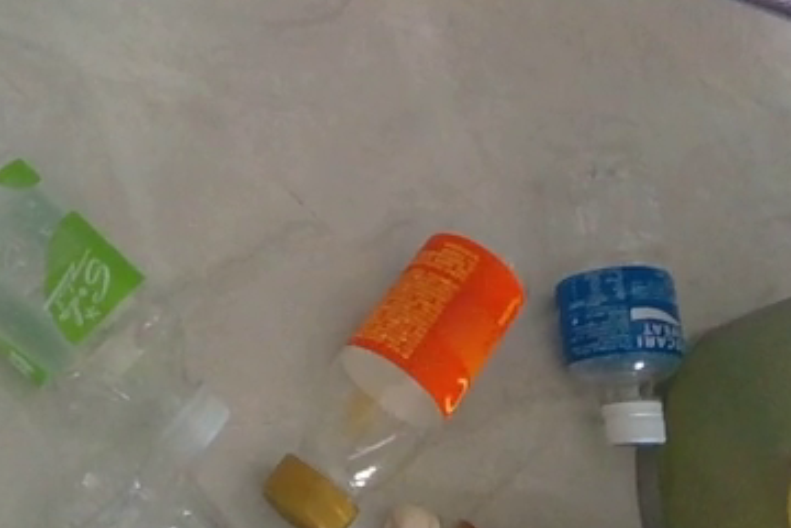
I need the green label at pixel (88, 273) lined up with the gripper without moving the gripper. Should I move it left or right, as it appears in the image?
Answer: right
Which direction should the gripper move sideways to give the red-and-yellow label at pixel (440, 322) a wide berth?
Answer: left
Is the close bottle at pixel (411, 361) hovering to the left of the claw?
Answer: no
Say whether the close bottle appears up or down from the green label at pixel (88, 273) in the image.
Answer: down
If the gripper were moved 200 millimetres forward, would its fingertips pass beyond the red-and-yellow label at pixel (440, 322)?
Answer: no
